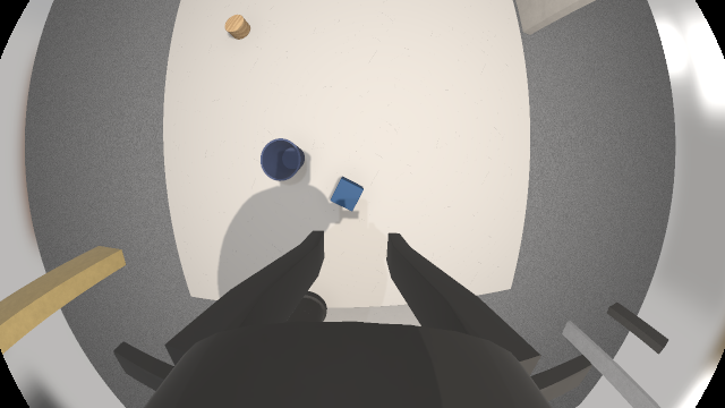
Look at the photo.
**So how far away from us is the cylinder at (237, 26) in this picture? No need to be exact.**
13in

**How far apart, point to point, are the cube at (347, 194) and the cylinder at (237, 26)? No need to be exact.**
15in

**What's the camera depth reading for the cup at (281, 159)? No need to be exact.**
17in

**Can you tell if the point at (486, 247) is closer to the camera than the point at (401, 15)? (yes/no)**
no

